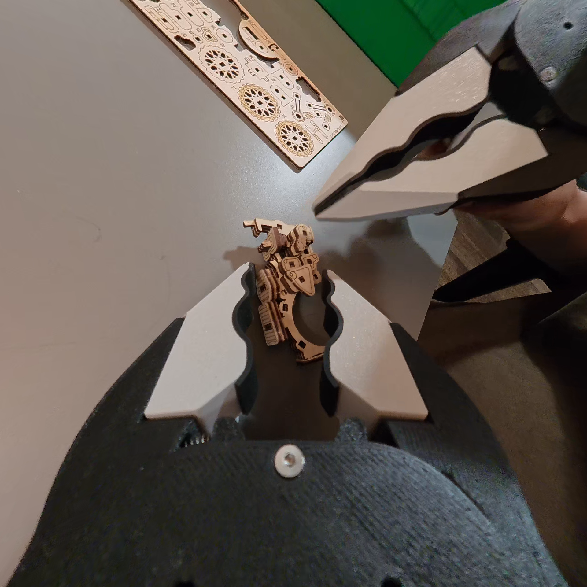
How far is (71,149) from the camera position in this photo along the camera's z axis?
0.418ft

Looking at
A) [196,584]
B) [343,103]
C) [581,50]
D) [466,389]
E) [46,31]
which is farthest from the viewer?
[343,103]

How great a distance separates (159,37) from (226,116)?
0.217 feet

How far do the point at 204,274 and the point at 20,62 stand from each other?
14.1 cm

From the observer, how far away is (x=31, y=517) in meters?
0.090

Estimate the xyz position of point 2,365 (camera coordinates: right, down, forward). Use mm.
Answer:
(-115, 28, 97)

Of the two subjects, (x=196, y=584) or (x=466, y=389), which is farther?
(x=466, y=389)

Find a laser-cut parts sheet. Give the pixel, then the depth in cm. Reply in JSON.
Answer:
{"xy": [254, 79], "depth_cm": 19.5}

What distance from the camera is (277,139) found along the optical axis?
0.620 feet

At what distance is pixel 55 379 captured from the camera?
0.336 ft

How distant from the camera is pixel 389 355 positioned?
79 millimetres

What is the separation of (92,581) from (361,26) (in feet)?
1.374

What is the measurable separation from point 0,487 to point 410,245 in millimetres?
282

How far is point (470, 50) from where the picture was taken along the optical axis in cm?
11.5

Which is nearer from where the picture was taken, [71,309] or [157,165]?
[71,309]

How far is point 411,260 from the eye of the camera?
0.740 feet

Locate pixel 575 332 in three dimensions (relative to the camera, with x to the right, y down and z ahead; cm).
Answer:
(23.1, 3.2, 20.2)

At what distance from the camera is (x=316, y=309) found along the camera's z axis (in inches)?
6.61
